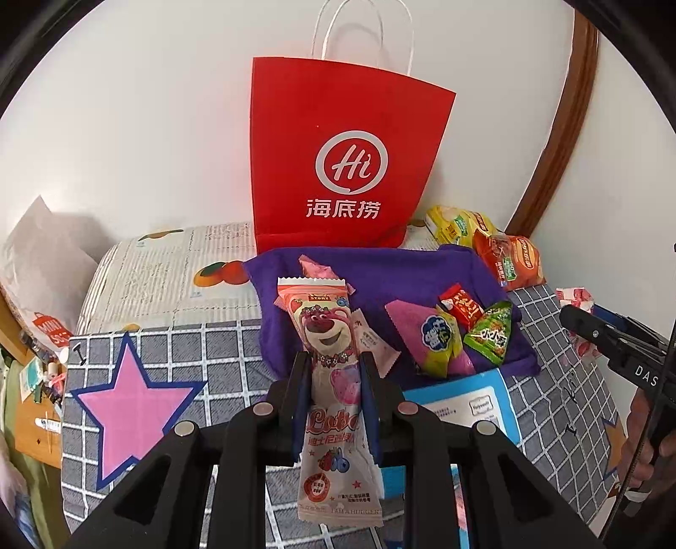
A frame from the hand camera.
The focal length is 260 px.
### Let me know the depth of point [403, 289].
356 millimeters.

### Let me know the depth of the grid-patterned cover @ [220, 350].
259 millimeters.

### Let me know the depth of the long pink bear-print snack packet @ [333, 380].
102 millimeters.

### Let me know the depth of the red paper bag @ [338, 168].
270 millimeters.

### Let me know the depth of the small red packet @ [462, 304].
332 millimeters.

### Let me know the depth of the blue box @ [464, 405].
198 millimeters.

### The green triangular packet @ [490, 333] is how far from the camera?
297 millimeters.

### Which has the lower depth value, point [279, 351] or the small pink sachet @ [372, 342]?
Point [279, 351].

